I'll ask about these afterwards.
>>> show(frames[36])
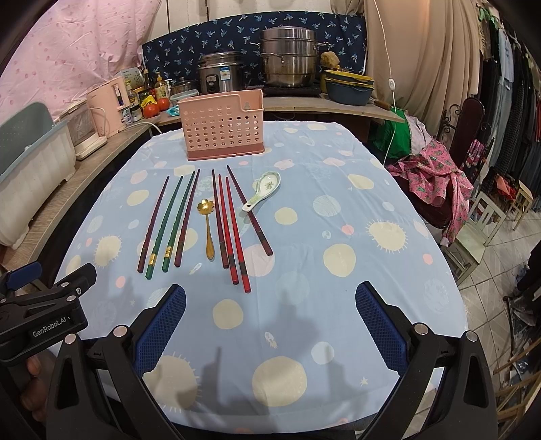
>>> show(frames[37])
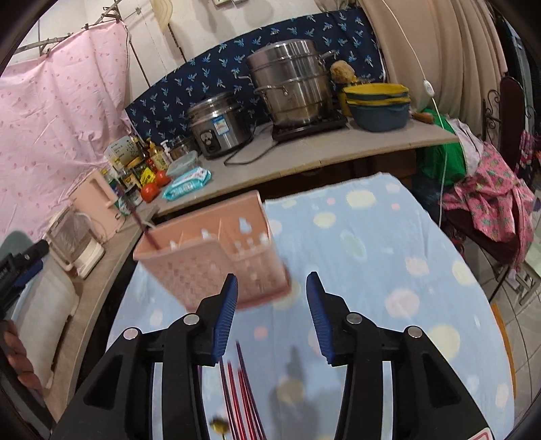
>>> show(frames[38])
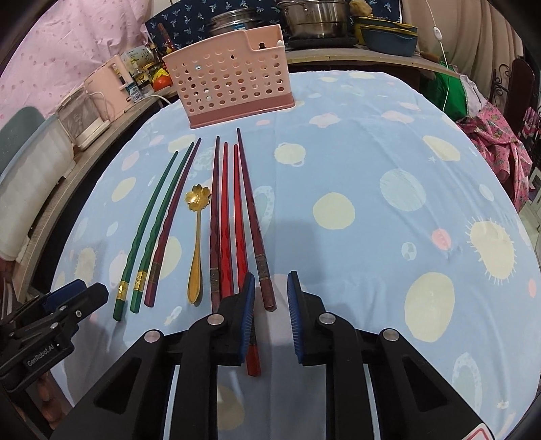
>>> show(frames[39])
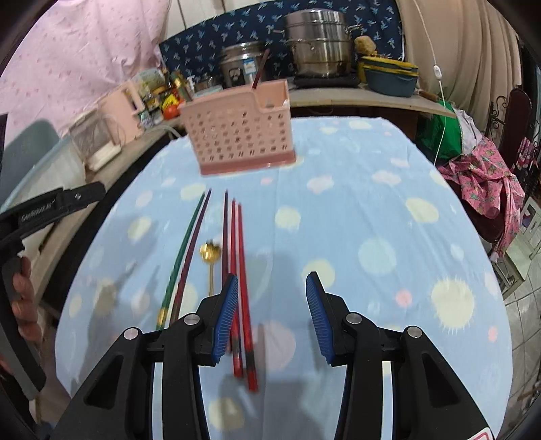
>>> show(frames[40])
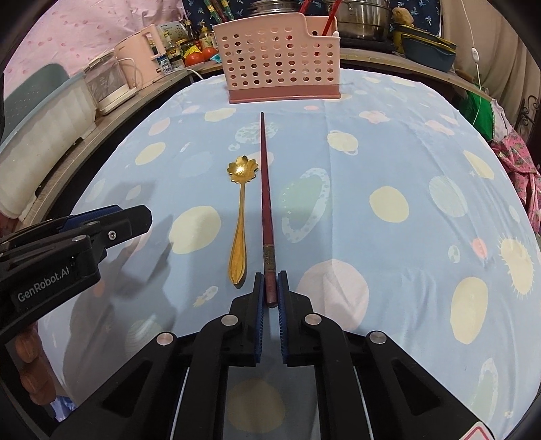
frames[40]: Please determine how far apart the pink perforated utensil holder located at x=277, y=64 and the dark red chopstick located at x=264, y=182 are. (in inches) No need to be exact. 9 inches.
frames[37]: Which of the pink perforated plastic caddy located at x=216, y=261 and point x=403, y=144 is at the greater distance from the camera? Point x=403, y=144.
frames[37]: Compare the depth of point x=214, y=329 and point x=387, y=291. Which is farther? Point x=387, y=291.
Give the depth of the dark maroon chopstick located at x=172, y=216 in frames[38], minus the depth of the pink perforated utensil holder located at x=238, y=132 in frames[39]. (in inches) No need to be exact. -5 inches.
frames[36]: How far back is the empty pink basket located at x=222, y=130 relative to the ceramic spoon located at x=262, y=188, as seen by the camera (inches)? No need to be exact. 2 inches.
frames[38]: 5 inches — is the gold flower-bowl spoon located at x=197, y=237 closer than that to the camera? Nope.
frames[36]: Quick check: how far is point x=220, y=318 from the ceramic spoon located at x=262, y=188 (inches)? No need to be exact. 9 inches.
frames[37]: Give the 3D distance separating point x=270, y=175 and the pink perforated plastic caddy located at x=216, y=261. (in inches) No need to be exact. 15 inches.
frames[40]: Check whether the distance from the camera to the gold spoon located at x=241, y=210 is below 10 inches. Yep.
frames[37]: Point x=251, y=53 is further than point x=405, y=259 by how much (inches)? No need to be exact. 19 inches.
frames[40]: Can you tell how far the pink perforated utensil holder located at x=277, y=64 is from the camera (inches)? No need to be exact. 10 inches.
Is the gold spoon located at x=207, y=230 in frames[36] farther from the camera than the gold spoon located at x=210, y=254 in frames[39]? Yep.
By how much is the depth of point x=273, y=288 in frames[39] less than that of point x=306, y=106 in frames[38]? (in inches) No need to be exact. 3 inches.
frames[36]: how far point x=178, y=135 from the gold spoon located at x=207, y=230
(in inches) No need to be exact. 18 inches.
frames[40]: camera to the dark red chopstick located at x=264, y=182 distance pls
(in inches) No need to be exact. 7 inches.
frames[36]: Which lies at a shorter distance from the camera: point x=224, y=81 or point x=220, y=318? Point x=220, y=318.
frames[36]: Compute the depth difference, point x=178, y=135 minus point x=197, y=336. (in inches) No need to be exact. 15 inches.
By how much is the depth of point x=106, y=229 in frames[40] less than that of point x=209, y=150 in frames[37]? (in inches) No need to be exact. 29 inches.
